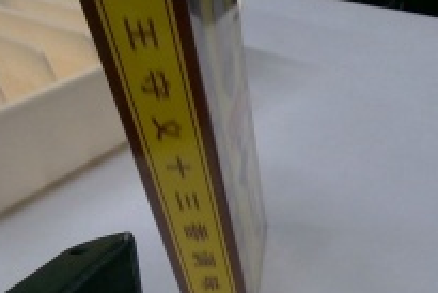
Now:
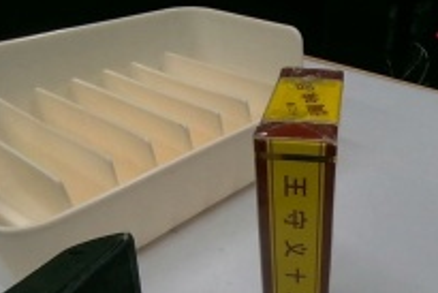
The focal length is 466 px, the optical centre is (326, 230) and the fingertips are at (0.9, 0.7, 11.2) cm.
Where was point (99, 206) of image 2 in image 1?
out of view
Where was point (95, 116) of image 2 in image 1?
out of view
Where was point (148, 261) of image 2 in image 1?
[64, 196]
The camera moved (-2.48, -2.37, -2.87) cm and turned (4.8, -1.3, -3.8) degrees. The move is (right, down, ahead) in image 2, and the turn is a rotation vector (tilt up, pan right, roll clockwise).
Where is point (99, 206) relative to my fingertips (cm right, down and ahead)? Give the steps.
Match in image 1: out of view, so can't triangulate
Estimated depth ≈ 22.7 cm
Right of the camera = (x − centre x) × depth / focal length = (99 − 326) × 22.7 / 466 = -11.1 cm
Down from the camera = (y − centre y) × depth / focal length = (206 − 230) × 22.7 / 466 = -1.2 cm
From the fingertips = (right, down, depth) − fingertips = (-11.1, -1.2, 22.7) − (0.9, 0.7, 11.2) = (-12.0, -1.9, 11.5) cm
Is that point where the fingertips would close? no
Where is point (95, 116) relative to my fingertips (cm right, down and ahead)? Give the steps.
Match in image 1: out of view, so can't triangulate
Estimated depth ≈ 27.1 cm
Right of the camera = (x − centre x) × depth / focal length = (95 − 326) × 27.1 / 466 = -13.4 cm
Down from the camera = (y − centre y) × depth / focal length = (116 − 230) × 27.1 / 466 = -6.6 cm
From the fingertips = (right, down, depth) − fingertips = (-13.4, -6.6, 27.1) − (0.9, 0.7, 11.2) = (-14.3, -7.3, 15.9) cm
Is that point where the fingertips would close? no
